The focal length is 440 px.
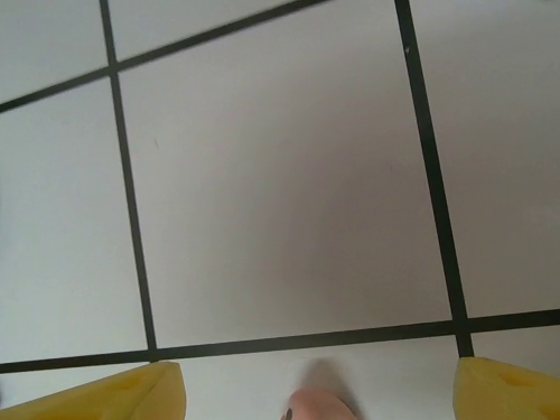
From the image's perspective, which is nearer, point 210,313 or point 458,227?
point 458,227

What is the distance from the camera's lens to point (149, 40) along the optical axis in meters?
0.154

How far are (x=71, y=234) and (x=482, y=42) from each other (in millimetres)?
149

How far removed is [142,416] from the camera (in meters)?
0.074

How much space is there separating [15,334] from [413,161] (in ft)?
0.528

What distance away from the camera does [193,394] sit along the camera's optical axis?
0.144m

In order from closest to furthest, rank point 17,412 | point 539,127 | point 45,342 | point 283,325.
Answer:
point 17,412, point 539,127, point 283,325, point 45,342

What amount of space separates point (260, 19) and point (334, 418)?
0.120 meters

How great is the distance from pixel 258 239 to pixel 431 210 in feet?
0.172

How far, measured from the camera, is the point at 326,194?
129 millimetres

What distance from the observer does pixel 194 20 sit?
0.148 meters

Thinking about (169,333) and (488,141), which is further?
(169,333)

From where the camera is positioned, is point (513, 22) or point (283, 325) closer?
point (513, 22)

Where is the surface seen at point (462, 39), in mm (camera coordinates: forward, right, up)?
(116, 49, 46)

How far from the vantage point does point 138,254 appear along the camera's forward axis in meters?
0.154

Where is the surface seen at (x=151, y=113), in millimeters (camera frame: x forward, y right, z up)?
(153, -43, 33)

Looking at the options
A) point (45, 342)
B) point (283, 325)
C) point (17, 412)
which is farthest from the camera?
point (45, 342)

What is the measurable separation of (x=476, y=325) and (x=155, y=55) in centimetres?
13.2

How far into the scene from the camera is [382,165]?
12.4 centimetres

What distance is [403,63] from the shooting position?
0.122 meters

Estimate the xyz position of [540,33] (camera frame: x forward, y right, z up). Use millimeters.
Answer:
(109, 67, 45)

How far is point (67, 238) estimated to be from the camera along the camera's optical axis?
16.6cm

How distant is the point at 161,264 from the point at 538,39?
129 mm
